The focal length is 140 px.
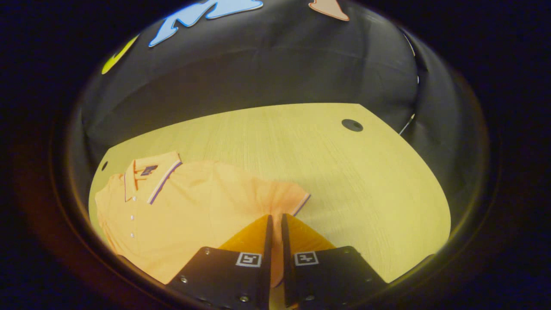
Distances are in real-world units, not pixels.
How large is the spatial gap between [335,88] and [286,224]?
0.408 metres

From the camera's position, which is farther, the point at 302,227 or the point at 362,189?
the point at 362,189

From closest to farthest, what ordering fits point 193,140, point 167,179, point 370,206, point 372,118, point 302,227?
point 302,227, point 370,206, point 167,179, point 193,140, point 372,118

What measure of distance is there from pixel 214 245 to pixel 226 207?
57 millimetres

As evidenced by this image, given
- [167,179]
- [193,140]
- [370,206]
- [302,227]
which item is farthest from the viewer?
[193,140]

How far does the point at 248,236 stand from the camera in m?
0.094

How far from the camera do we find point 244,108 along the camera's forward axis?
33.8cm

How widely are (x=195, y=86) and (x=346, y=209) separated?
1.380 ft

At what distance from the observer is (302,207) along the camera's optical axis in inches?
5.82

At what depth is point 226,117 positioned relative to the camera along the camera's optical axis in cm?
29.4

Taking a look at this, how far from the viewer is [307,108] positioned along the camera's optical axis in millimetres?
312

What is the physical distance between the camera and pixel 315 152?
0.208m

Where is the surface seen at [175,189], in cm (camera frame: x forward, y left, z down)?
(16.7, 15.7, 5.4)

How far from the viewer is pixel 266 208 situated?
0.147 meters

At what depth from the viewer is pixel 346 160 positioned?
0.636 ft

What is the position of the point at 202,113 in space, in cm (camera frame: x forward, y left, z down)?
(31.8, 20.2, -14.0)

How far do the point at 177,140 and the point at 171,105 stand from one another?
0.148 m

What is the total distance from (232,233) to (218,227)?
0.019 m

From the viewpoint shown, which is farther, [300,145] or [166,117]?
[166,117]

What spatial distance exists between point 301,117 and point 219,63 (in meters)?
0.255

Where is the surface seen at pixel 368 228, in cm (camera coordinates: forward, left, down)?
(11.8, -11.3, 9.7)

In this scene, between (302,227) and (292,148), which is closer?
(302,227)

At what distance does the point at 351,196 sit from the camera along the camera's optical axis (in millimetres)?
153
